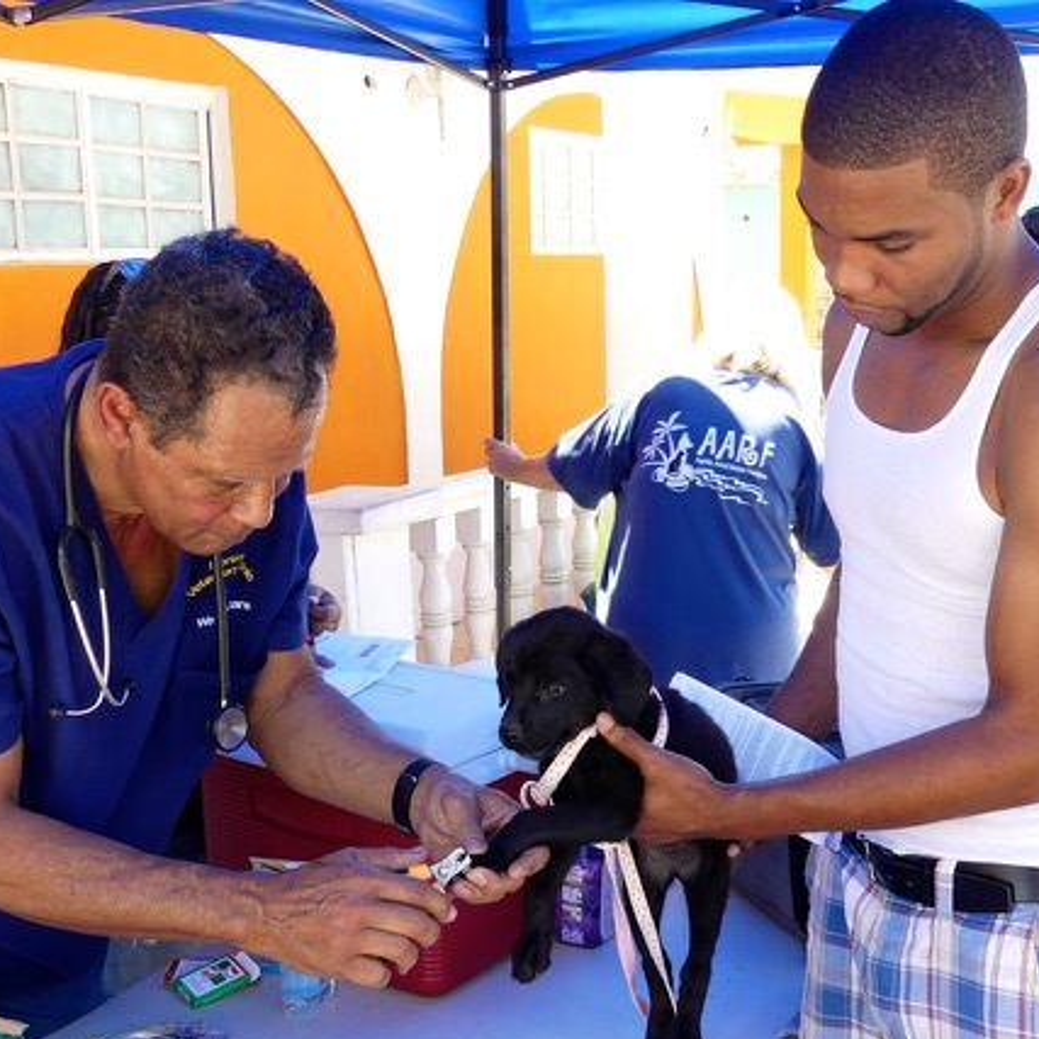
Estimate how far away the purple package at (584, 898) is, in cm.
223.6
